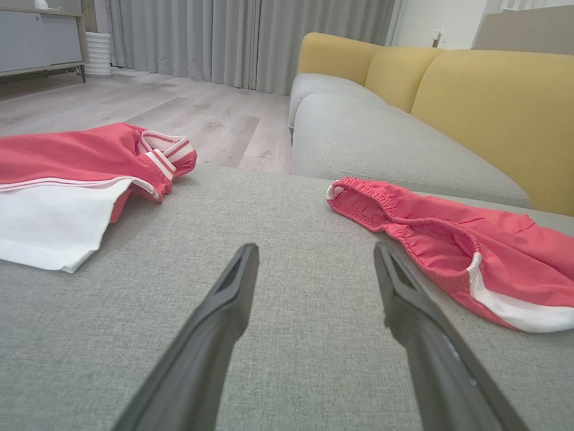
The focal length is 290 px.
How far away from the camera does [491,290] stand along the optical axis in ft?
0.75

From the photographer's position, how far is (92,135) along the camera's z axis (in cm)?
33.2

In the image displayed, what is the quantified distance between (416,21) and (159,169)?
2.98m

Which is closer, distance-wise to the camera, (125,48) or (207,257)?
(207,257)

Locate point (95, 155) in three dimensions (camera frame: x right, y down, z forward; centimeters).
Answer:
(-20.2, -6.3, 32.6)

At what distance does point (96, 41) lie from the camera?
8.743 ft

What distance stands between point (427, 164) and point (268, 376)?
0.64 metres

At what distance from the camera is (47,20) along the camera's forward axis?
6.716ft

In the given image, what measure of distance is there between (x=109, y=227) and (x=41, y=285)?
2.89 inches

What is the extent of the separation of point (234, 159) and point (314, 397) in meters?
1.43

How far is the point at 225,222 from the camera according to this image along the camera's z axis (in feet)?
0.97

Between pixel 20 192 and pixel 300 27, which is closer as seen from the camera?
pixel 20 192

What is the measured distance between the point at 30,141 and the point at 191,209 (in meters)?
0.17

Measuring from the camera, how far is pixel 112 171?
12.65 inches

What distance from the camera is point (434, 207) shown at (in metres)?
0.29

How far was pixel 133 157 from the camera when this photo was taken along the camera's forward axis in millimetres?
324

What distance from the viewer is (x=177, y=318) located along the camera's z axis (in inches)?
7.74

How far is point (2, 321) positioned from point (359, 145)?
26.53 inches

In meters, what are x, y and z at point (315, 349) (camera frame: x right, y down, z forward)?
(0.018, 0.087, 0.184)

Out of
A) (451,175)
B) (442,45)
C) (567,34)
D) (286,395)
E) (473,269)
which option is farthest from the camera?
(442,45)

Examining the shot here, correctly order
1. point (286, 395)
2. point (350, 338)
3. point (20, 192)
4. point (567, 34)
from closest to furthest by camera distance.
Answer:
point (286, 395) < point (350, 338) < point (20, 192) < point (567, 34)

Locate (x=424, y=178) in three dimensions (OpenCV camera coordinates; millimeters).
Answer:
(306, -82, 626)

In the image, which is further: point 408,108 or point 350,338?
point 408,108
